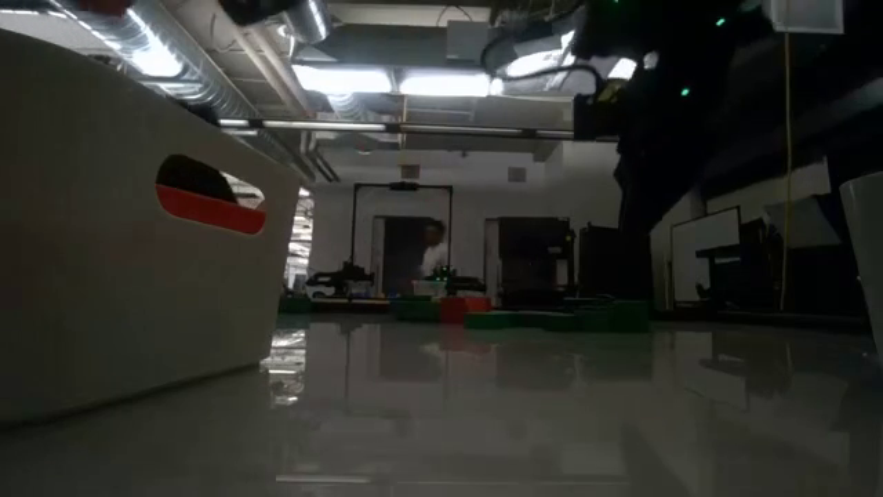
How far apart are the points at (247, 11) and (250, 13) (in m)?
0.004
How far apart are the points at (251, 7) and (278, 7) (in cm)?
1.9
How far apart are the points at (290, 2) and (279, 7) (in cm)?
0.9
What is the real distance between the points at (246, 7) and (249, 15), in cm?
0.9
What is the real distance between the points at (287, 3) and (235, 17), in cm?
3.7
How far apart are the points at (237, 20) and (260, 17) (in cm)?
1.5
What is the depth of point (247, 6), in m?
0.31
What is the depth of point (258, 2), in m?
0.31
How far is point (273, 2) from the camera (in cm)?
29.8
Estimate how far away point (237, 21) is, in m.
0.30
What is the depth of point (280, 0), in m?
0.30
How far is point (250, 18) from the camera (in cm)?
30.4
